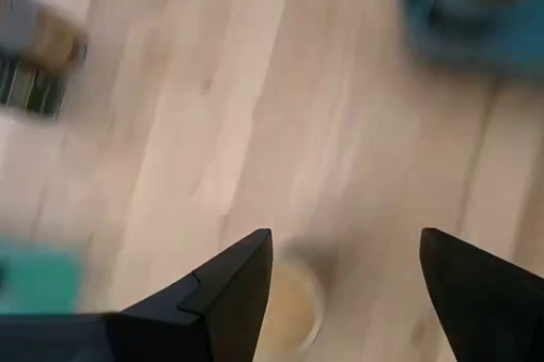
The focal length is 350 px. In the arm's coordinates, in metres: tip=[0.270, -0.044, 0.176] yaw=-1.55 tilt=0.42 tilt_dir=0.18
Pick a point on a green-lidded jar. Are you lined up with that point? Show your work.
Green-lidded jar: at (6, 81)
Where the gripper would land: (338, 225)
Offset right in the picture ≈ -0.265 m
Offset up in the picture ≈ 0.116 m
Picture right, in the arm's axes = (cos(yaw), sin(yaw)) = (cos(-1.55), sin(-1.55)) = (0.021, -1.000)
Picture up, in the arm's axes = (-sin(yaw), cos(yaw)) = (1.000, 0.021)
Move = offset right * picture right + offset up * picture up = -0.265 * (0.021, -1.000) + 0.116 * (1.000, 0.021) = (0.110, 0.267) m
Goal = tip + move = (0.270, -0.044) + (0.110, 0.267) = (0.380, 0.223) m
Distance to move = sqrt(0.110^2 + 0.267^2) = 0.289 m
Lined up (within 0.02 m)? 0.289 >= 0.02, so no
